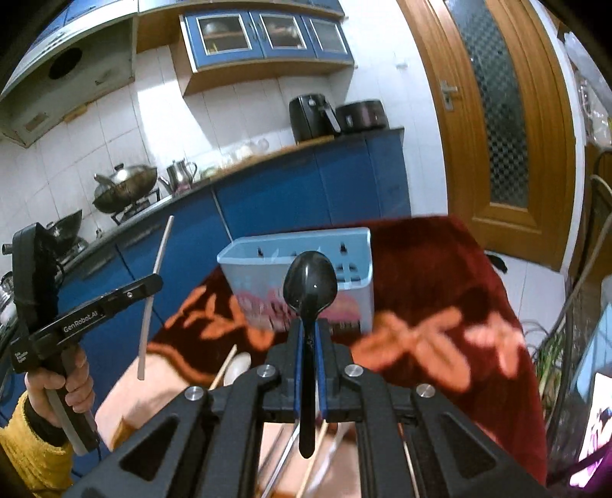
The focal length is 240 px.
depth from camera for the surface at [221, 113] That's 1.059m.
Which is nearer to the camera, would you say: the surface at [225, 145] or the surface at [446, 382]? Pretty sure it's the surface at [446, 382].
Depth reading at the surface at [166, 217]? I'd estimate 0.647m.
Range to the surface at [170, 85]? The surface at [170, 85] sits about 0.819m away.
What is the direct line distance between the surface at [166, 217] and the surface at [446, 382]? roughly 0.797m
